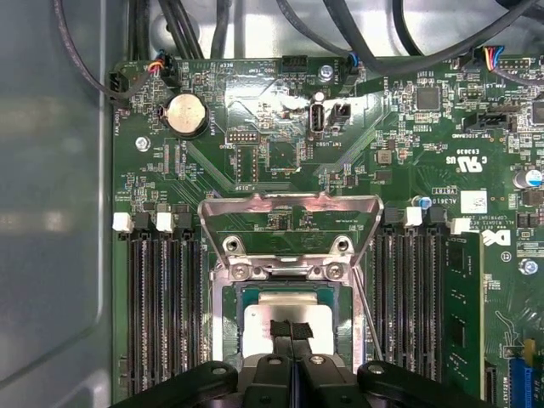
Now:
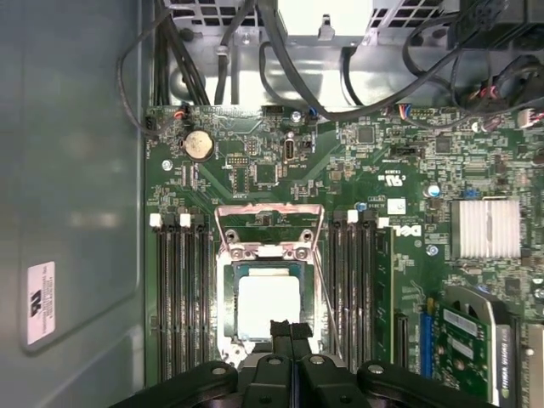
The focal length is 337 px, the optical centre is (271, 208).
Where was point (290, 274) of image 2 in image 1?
[318, 301]
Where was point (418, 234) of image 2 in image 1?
[506, 242]
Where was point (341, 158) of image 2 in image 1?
[391, 132]
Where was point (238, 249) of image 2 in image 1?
[242, 264]
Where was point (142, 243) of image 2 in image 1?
[107, 255]
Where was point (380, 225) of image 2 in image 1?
[456, 230]
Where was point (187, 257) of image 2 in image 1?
[170, 275]
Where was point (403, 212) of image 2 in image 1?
[483, 210]
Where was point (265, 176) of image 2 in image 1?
[282, 158]
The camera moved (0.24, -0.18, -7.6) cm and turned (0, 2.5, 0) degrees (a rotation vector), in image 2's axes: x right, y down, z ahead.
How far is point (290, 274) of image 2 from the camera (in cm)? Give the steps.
In image 1: (318, 301)
Lens distortion: small
With the camera's turn undone = (318, 301) rotated by (0, -2.5, 0) degrees = (303, 301)
Disparity in y = 301 − 274 = 27 px
Pixels from centre = 301 − 208 = 93 px
Depth = (focal length × move down − pixels from centre × move ahead) ÷ disparity = (337 × (-0.18) − 93 × (-7.6)) ÷ 27 = (-60.66 − (-706.8)) ÷ 27 = 646.14 ÷ 27 = 23.9 cm
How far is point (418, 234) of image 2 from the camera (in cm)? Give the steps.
In image 1: (506, 242)
Lens distortion: small
With the camera's turn undone = (506, 242) rotated by (0, -2.5, 0) degrees = (485, 241)
Disparity in x = 485 − 418 = 67 px
Pixels from centre = 485 − 271 = 214 px
Depth = (focal length × move right − pixels from centre × move ahead) ÷ disparity = (337 × 0.24 − 214 × (-7.6)) ÷ 67 = (80.88 − (-1626.4)) ÷ 67 = 1707.28 ÷ 67 = 25.5 cm
